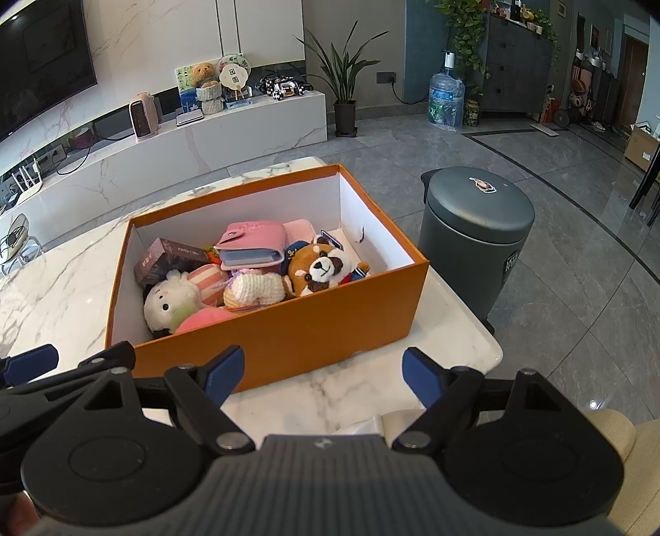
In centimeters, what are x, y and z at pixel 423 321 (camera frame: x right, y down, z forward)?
(11.8, 5.3, 35.6)

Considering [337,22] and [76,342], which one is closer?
[76,342]

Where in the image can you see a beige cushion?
(619, 429)

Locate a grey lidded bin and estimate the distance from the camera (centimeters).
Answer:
[479,231], 52.2 centimeters

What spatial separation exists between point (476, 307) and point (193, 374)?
0.709m

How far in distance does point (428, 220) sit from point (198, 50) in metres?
1.565

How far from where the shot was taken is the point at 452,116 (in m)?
1.854

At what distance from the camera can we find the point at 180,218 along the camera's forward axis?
1.199 feet

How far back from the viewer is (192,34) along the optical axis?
45.51 inches

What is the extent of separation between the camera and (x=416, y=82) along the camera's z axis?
1936mm

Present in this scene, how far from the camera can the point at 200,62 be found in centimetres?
129.1

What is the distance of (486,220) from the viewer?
50.9 cm

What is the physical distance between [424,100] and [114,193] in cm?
224.7

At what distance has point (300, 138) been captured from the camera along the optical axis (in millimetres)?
1641

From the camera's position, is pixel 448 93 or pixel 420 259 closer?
pixel 420 259

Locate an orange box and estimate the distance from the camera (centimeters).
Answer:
(289, 334), 26.2 centimeters

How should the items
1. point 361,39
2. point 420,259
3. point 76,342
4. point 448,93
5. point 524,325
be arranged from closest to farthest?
point 420,259 → point 76,342 → point 524,325 → point 361,39 → point 448,93

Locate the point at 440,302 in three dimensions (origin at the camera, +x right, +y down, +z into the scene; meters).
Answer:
(0.147, 0.032, 0.376)

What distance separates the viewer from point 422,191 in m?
1.320

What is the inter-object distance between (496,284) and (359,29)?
1852 millimetres
